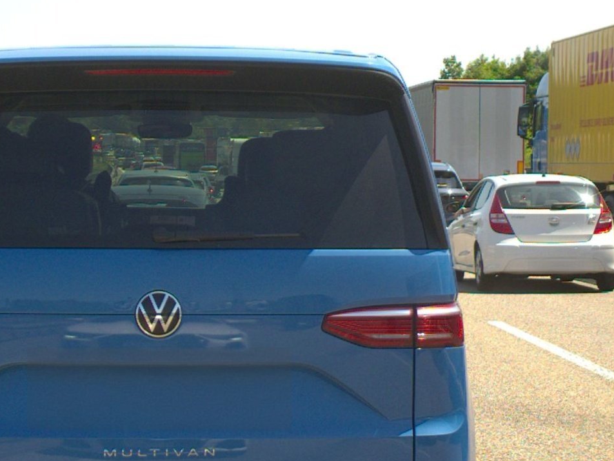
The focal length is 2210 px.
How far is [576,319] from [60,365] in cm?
1680

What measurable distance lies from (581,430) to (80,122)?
7.26 m

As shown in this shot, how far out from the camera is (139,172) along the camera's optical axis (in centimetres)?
610

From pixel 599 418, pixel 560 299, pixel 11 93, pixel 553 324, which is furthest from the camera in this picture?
pixel 560 299

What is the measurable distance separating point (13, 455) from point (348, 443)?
931mm

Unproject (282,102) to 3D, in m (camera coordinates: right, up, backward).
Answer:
(-0.07, 0.36, -6.27)

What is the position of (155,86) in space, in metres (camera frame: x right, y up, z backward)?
(-0.42, 0.40, -6.18)

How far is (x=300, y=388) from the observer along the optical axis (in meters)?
6.22

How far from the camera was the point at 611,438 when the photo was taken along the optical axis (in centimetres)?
1260

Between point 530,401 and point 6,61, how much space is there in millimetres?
8234

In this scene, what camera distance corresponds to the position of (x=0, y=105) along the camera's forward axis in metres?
6.11

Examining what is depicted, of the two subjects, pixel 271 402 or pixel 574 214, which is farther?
pixel 574 214

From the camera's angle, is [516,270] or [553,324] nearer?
[553,324]

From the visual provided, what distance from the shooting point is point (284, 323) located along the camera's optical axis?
6.15m

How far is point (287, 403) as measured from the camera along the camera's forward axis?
6157 mm

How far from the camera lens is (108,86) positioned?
6139mm

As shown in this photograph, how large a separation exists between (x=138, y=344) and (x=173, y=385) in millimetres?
177

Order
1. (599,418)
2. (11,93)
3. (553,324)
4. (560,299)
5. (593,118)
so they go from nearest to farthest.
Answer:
1. (11,93)
2. (599,418)
3. (553,324)
4. (560,299)
5. (593,118)

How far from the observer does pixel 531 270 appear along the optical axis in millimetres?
27509

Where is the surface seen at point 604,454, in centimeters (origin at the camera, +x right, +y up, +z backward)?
(158, -119, -1187)

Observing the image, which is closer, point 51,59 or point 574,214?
point 51,59

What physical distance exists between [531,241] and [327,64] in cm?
2119

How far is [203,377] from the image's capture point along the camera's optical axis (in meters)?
6.13
